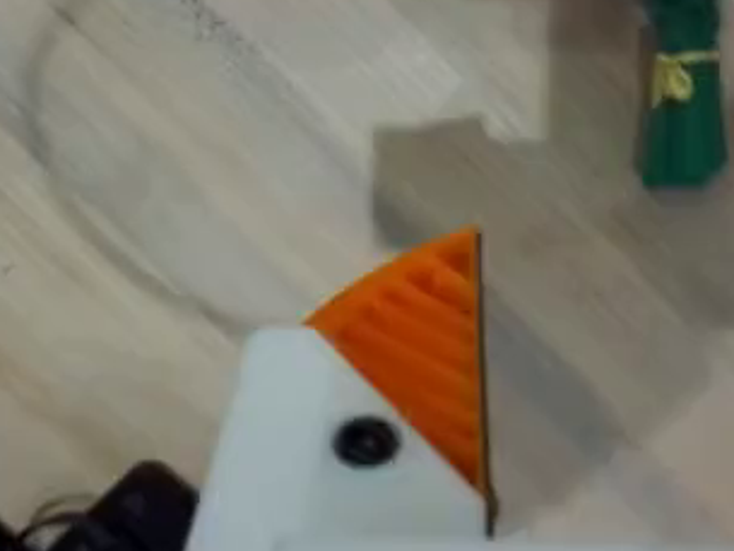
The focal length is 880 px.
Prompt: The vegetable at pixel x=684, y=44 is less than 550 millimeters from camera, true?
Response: yes

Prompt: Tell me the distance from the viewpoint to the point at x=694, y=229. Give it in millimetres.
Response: That's 325 millimeters.

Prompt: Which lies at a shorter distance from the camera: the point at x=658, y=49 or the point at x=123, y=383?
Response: That's the point at x=658, y=49.

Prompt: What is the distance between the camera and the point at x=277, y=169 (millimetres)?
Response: About 342 millimeters.

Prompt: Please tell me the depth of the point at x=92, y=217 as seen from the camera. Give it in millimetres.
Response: I'd say 357 millimeters.

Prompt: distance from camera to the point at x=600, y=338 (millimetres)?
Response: Approximately 343 millimeters.

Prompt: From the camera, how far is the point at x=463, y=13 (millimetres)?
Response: It's roughly 314 millimeters from the lens.

